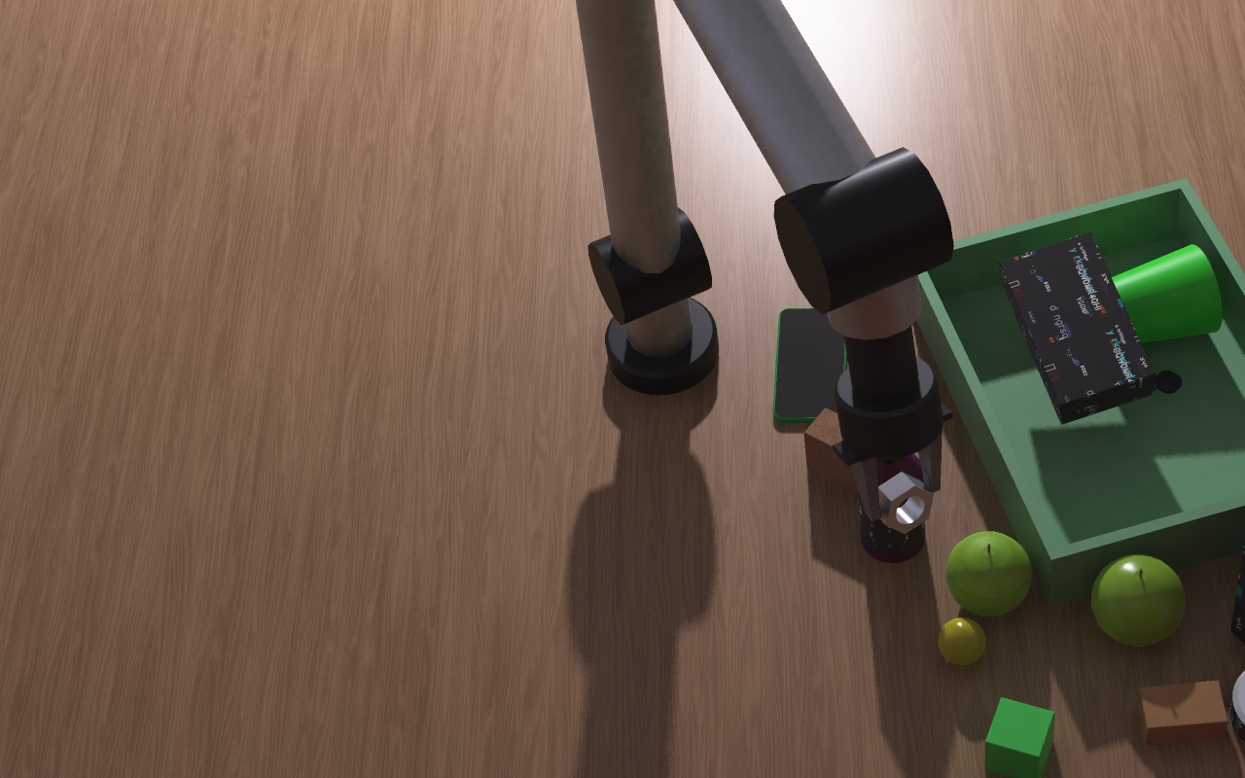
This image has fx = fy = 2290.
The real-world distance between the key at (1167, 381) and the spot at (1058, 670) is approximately 0.35 m.
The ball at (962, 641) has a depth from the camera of 2.06 m.
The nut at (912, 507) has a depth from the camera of 1.76 m.
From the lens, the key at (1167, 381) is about 2.26 m away.
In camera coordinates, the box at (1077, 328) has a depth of 2.19 m.
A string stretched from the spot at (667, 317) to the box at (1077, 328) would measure 0.40 m.
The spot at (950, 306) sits 2.36 m from the camera.
